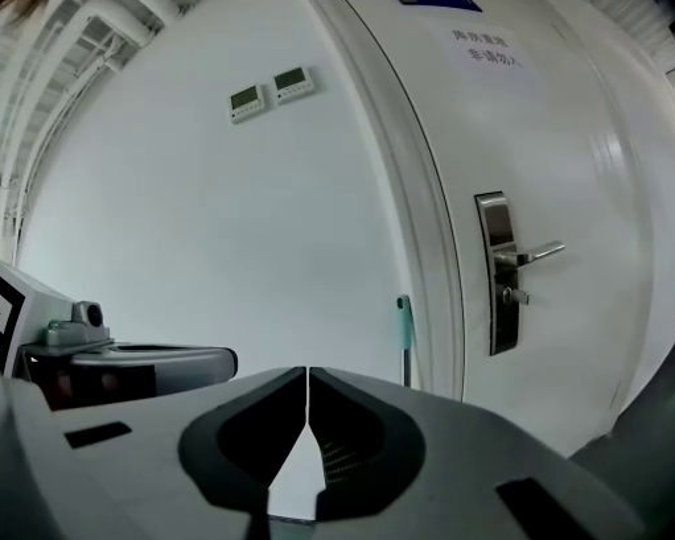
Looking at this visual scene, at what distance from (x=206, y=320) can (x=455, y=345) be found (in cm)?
55.6

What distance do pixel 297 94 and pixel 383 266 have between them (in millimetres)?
404

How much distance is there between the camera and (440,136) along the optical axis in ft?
1.093

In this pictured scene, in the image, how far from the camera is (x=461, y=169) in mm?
339

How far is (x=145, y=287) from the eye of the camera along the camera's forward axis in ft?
1.385

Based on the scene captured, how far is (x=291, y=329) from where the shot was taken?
0.398m

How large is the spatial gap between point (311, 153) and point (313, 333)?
0.360 metres

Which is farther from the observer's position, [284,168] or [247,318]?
[247,318]

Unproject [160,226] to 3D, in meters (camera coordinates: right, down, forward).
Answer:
(-0.458, -0.112, 0.397)

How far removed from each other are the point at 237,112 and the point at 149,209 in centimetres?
35.1

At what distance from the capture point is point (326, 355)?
39.9 centimetres

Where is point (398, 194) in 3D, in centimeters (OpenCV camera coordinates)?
(10.7, -12.9, 33.1)

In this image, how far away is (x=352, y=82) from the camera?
30.5cm

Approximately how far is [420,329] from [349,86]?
0.497 meters

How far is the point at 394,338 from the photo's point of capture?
0.385m

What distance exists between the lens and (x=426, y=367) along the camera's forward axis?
14.58 inches

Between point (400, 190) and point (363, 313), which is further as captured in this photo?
point (363, 313)

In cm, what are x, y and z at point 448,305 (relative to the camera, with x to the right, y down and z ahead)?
(21.3, 6.9, 36.4)

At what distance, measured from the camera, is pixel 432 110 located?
32.6 cm

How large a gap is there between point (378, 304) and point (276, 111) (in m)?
0.455
